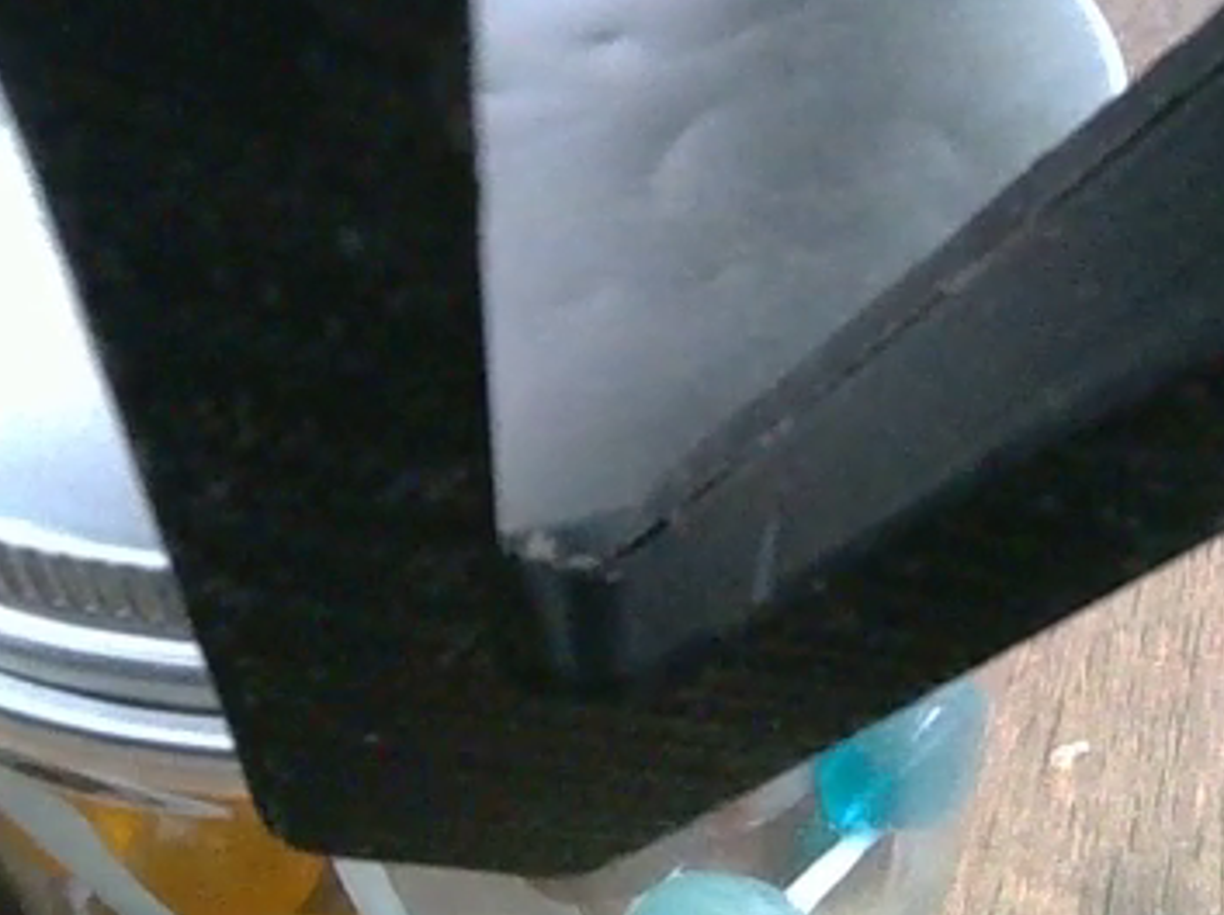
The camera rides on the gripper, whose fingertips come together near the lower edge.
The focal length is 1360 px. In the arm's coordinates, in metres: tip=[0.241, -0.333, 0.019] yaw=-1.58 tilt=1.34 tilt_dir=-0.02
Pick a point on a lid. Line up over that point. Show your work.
Lid: pixel (716, 171)
Spot straight below the gripper: (664, 912)
Gap right in the picture ~ 0.002 m
Gap up in the picture ~ 0.011 m
Picture right, in the arm's axes = (cos(yaw), sin(yaw)) = (cos(-1.58), sin(-1.58)) = (-0.009, -1.000)
Picture up, in the arm's axes = (-sin(yaw), cos(yaw)) = (1.000, -0.009)
Move = gap right * picture right + gap up * picture up = 0.002 * (-0.009, -1.000) + 0.011 * (1.000, -0.009) = (0.011, -0.002) m
Target = tip + move = (0.241, -0.333) + (0.011, -0.002) = (0.252, -0.335) m
Length of the move = sqrt(0.011**2 + (-0.002)**2) = 0.011 m
Lined up before the move (within 0.02 m)? 0.011 < 0.02, so yes
